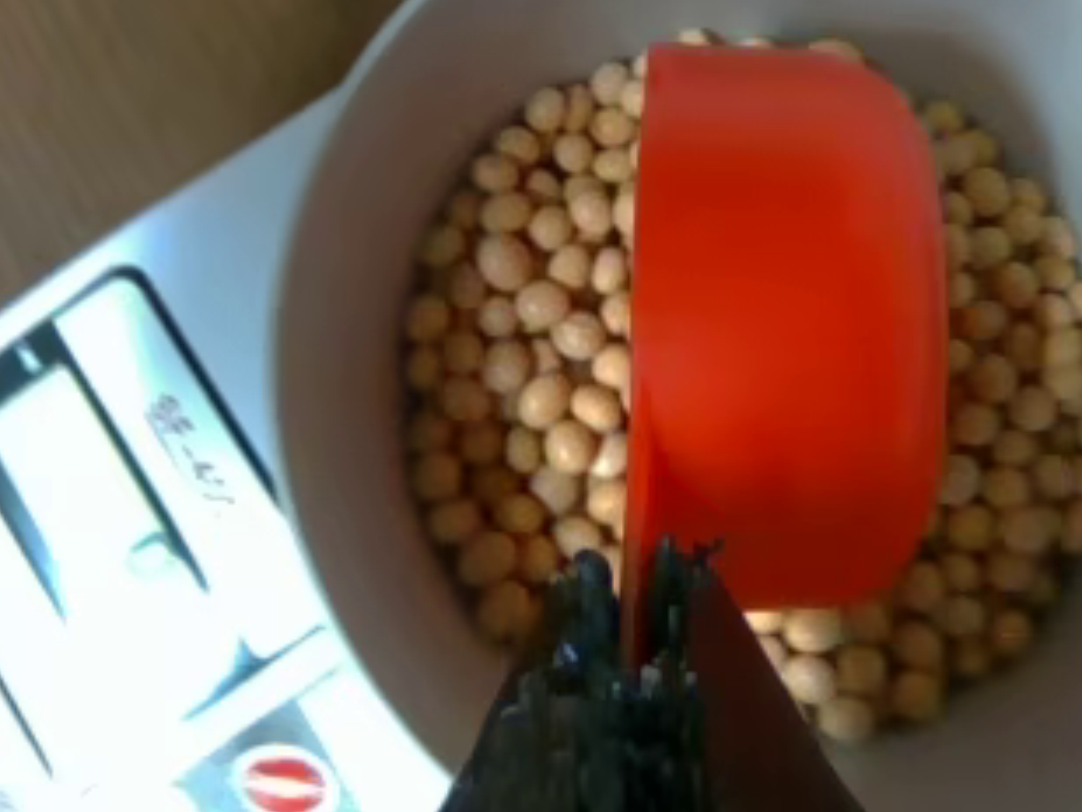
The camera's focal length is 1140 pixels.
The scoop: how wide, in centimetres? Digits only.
3.0

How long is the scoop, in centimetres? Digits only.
5.6

